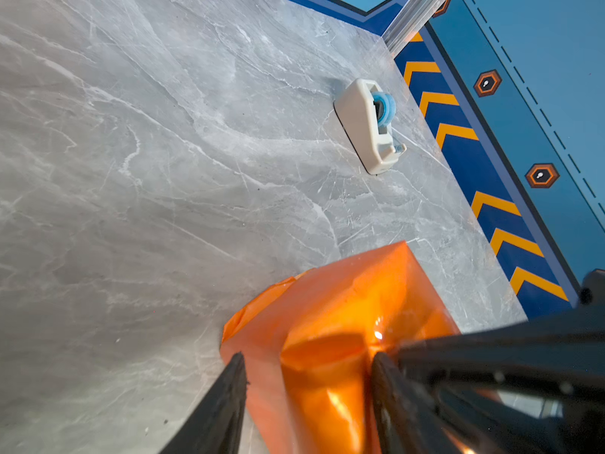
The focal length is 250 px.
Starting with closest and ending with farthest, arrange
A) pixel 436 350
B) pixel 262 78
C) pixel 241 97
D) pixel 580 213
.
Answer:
pixel 436 350 < pixel 241 97 < pixel 262 78 < pixel 580 213

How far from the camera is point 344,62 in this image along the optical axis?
16.96 inches

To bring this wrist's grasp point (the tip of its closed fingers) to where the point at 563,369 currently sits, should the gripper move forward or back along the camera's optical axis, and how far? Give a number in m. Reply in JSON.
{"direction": "back", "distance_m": 0.026}

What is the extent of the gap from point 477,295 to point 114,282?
0.47m

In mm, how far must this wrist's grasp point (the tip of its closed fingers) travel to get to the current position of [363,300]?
33

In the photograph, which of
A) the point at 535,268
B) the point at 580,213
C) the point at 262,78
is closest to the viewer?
the point at 262,78

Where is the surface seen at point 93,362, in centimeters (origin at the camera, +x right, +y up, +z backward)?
(-12.2, -7.4, -15.4)

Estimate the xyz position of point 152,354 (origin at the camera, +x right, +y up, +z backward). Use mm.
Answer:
(-96, -77, -169)

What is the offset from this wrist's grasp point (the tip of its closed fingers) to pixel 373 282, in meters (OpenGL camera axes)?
(0.029, 0.027, -0.017)

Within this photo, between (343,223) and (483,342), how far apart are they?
0.21m

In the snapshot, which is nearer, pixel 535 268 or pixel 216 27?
pixel 216 27

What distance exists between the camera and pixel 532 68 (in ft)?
1.45

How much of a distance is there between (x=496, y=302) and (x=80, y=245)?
0.54m

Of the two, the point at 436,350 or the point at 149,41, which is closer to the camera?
the point at 436,350

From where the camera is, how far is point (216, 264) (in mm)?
209

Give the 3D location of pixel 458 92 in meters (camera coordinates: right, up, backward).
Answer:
(0.336, 0.271, -0.533)

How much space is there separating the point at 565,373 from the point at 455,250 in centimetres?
38.4

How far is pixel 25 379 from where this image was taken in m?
0.14

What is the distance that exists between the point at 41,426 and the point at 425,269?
0.38 m

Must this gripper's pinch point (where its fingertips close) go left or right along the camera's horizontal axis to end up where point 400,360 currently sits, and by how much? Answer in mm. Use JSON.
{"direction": "right", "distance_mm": 35}

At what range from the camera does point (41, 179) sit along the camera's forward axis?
170mm

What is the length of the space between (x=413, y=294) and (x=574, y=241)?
54.4 cm

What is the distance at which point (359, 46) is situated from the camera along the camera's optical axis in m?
0.49

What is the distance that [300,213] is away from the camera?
0.27 meters

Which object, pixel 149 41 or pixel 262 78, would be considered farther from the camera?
pixel 262 78

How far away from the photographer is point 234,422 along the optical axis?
0.08 metres

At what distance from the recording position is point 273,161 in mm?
276
